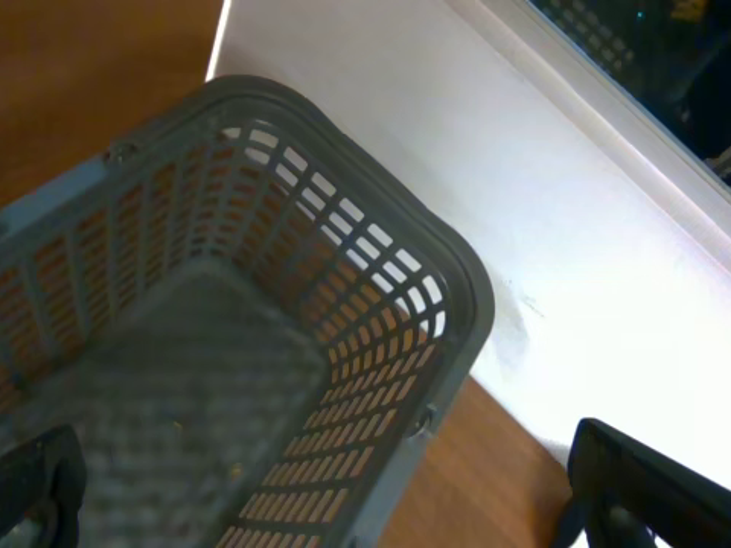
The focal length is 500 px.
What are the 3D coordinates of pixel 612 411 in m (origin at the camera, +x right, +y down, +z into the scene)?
(0.314, 0.176, 0.649)

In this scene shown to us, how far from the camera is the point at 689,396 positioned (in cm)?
57.3

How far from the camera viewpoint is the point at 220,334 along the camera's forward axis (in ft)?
1.85

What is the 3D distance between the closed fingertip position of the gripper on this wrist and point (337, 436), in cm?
34.4

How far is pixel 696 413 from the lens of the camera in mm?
583

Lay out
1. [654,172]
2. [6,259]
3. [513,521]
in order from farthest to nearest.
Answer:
[513,521]
[654,172]
[6,259]

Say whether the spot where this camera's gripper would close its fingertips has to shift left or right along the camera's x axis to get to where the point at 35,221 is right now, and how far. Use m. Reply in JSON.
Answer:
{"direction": "left", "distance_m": 0.196}

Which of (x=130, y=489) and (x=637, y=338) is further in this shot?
(x=637, y=338)

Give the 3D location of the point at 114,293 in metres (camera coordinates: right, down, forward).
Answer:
(-0.242, 0.018, 0.461)

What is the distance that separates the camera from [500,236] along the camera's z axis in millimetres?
585

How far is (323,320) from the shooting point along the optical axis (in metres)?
0.58

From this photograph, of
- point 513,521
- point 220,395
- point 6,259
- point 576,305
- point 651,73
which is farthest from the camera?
point 651,73

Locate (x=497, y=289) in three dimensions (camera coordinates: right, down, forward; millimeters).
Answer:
(163, 20, 632)

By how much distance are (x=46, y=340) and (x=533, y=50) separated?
49.2 cm

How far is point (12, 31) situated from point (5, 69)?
0.114ft

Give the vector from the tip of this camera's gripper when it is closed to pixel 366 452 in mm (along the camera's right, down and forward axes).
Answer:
(8, 94, 260)

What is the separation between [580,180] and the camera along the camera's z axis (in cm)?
49.1

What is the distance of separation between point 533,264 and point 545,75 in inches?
8.40

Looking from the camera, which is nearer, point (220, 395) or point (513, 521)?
point (220, 395)

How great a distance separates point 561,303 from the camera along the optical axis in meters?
0.59

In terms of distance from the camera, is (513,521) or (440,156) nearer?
(440,156)

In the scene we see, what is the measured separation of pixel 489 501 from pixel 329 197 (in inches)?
18.50

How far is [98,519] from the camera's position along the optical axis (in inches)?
17.03

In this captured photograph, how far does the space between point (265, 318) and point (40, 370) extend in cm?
24.6

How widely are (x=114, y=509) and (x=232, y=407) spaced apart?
146 millimetres

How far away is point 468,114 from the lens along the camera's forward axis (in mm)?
515

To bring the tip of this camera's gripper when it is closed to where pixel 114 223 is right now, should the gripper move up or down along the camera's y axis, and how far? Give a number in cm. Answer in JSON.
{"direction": "up", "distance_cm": 7.4}
